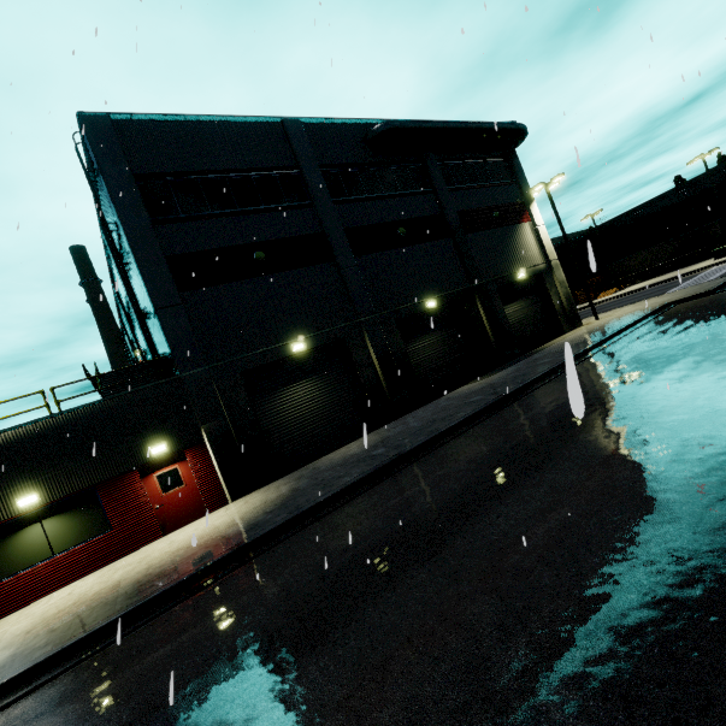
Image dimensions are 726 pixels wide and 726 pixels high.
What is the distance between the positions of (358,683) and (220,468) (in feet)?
35.9

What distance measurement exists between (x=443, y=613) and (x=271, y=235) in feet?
51.4

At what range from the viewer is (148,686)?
17.5 ft

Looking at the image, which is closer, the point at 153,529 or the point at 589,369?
the point at 153,529

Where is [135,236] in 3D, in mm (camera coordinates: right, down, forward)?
(-8206, -4542, 13903)

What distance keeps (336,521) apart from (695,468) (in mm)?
6641

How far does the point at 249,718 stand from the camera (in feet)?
13.4

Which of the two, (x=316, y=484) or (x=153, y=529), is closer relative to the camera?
(x=316, y=484)

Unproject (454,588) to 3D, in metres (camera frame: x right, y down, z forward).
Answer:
(1.18, 2.92, 4.94)

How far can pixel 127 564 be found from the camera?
10992mm

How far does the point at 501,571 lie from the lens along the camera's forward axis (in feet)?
16.2

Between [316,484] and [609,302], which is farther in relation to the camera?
[609,302]

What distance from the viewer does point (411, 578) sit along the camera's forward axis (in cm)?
551

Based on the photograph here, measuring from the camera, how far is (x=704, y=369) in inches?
374

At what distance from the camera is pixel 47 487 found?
1150cm

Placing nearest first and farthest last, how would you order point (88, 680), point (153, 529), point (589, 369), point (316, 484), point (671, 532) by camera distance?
1. point (671, 532)
2. point (88, 680)
3. point (316, 484)
4. point (153, 529)
5. point (589, 369)

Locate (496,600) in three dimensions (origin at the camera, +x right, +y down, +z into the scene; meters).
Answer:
(1.55, 2.77, 4.45)

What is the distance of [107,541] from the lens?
39.1ft

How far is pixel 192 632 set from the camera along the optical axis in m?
6.34

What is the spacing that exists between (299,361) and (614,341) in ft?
46.4

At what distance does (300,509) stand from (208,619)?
134 inches

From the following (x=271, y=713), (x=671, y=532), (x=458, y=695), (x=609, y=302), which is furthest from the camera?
(x=609, y=302)

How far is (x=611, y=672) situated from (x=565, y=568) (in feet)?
4.68
